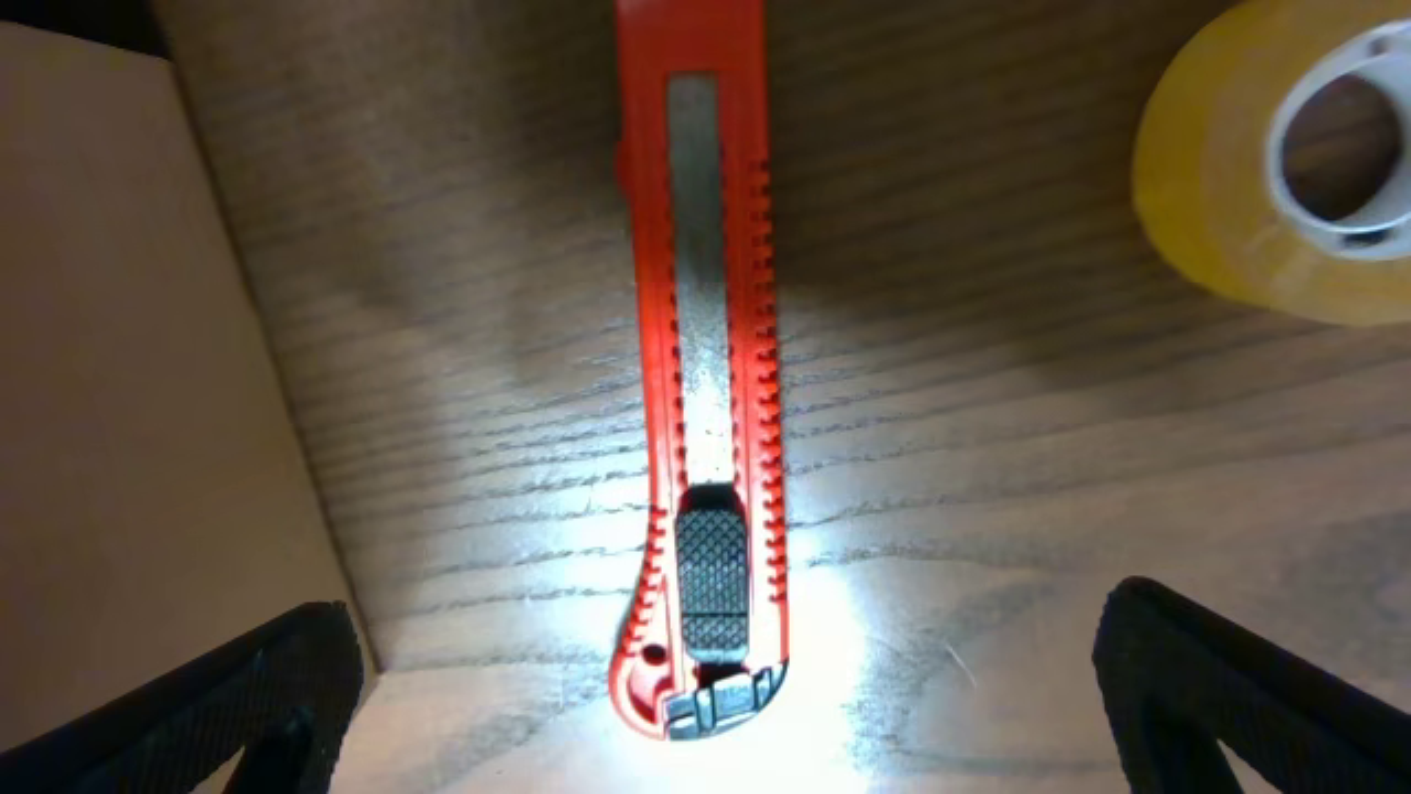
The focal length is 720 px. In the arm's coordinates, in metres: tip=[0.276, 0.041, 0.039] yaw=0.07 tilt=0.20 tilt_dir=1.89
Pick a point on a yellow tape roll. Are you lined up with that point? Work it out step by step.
Yellow tape roll: pixel (1286, 261)
Going straight down, the gripper lands at: (710, 527)
Gap right in the picture ≈ 0.089 m
Gap up in the picture ≈ 0.051 m
Picture right, in the arm's axes = (cos(yaw), sin(yaw)) = (cos(0.07), sin(0.07)) = (0.998, 0.070)
Picture up, in the arm's axes = (-sin(yaw), cos(yaw)) = (-0.070, 0.998)
Move = gap right × picture right + gap up × picture up = 0.089 × (0.998, 0.070) + 0.051 × (-0.070, 0.998) = (0.085, 0.057) m
New position = tip + move = (0.276, 0.041) + (0.085, 0.057) = (0.361, 0.098) m
Distance to move = √(0.085² + 0.057²) = 0.102 m
Lined up (within 0.02 m)? 0.102 ≥ 0.02, so no
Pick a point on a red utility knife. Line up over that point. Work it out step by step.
Red utility knife: pixel (702, 649)
Going straight down, the gripper lands at: (710, 527)
Gap right in the picture ≈ -0.002 m
Gap up in the picture ≈ -0.027 m
Picture right, in the arm's axes = (cos(yaw), sin(yaw)) = (cos(0.07), sin(0.07)) = (0.998, 0.070)
Picture up, in the arm's axes = (-sin(yaw), cos(yaw)) = (-0.070, 0.998)
Move = gap right × picture right + gap up × picture up = -0.002 × (0.998, 0.070) + (-0.027) × (-0.070, 0.998) = (0.000, -0.027) m
New position = tip + move = (0.276, 0.041) + (0.000, -0.027) = (0.276, 0.014) m
Distance to move = √(0.000² + (-0.027)²) = 0.027 m
Lined up before moving (within 0.02 m)? 0.027 ≥ 0.02, so no
